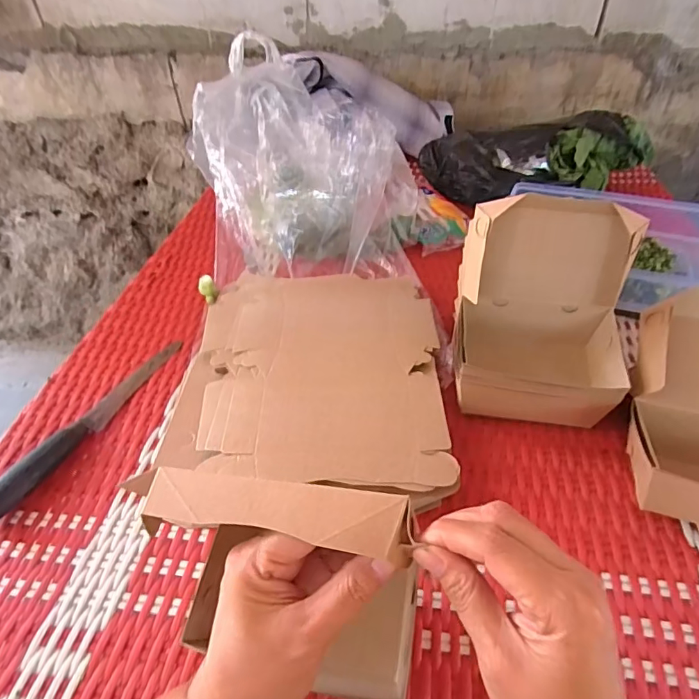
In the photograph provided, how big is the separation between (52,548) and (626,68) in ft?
4.167

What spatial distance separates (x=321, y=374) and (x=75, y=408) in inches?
10.32

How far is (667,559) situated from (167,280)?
641 millimetres

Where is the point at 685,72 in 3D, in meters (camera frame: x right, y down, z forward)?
(0.704, -0.580, 1.031)

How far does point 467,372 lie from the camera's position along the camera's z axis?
1.427 ft

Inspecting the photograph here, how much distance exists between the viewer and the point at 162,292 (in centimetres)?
66.9

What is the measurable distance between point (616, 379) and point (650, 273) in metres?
0.263

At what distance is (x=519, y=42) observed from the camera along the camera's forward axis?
102.9cm

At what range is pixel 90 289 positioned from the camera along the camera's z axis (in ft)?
5.135

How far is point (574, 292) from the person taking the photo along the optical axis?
1.515ft

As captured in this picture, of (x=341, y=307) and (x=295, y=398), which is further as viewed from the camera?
(x=341, y=307)

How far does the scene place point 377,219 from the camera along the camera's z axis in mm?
700

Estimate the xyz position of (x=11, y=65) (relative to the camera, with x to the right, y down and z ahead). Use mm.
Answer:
(-820, -690, 1192)

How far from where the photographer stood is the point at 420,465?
16.21 inches

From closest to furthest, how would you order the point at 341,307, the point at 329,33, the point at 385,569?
the point at 385,569 → the point at 341,307 → the point at 329,33

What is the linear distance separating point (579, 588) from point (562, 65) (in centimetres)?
112.1

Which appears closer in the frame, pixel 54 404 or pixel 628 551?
pixel 628 551

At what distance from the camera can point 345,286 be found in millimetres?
612

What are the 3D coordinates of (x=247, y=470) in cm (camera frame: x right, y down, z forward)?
(-8.5, 10.1, 41.0)

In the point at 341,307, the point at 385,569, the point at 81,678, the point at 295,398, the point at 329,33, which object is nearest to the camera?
the point at 385,569

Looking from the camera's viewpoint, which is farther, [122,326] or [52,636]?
[122,326]

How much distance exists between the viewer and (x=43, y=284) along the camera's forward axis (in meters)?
1.594

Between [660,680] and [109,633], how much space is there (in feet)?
1.222
